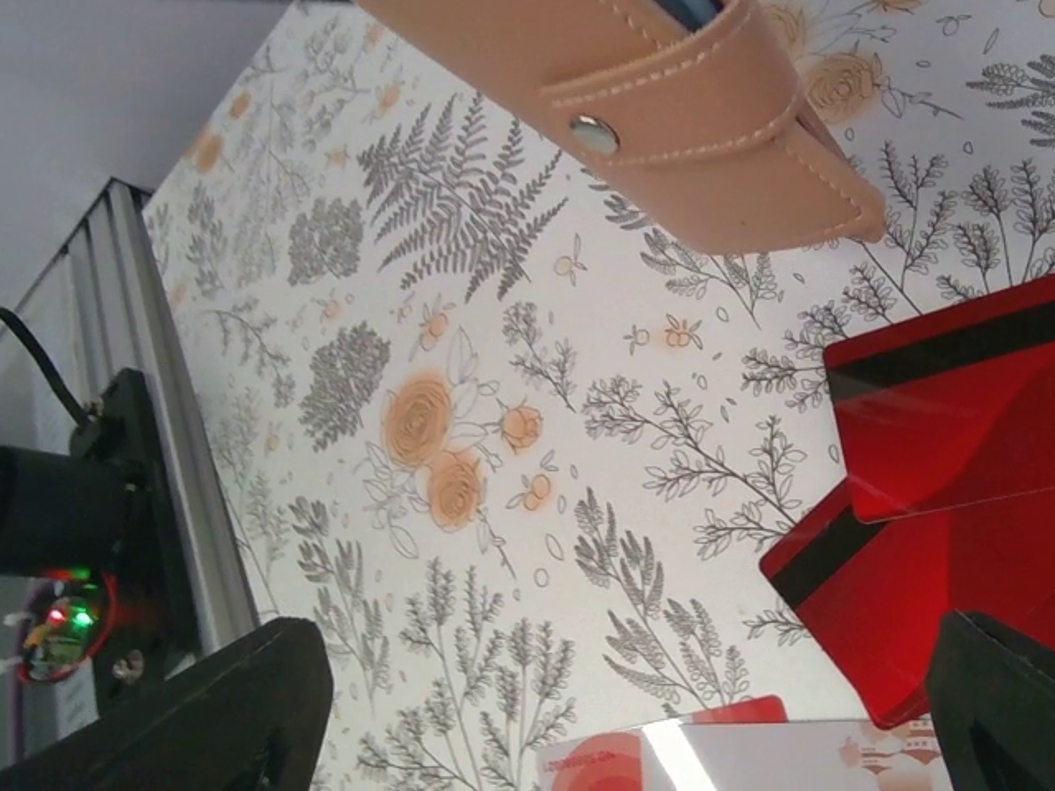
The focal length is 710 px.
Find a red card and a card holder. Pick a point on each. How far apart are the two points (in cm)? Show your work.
Red card: at (1042, 388), depth ≈ 17.8 cm
Card holder: at (673, 107), depth ≈ 11.7 cm
Gap in the image plane ≈ 10.8 cm
Depth gap = 17.8 − 11.7 = 6.1 cm
Straight-line distance = √(gap in the image plane² + depth gap²) = √(10.8² + 6.1²) = 12.4 cm
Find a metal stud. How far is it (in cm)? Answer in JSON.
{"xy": [595, 135], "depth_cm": 12.8}
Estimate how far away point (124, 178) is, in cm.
55.3
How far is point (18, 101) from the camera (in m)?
0.49
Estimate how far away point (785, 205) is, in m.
0.14
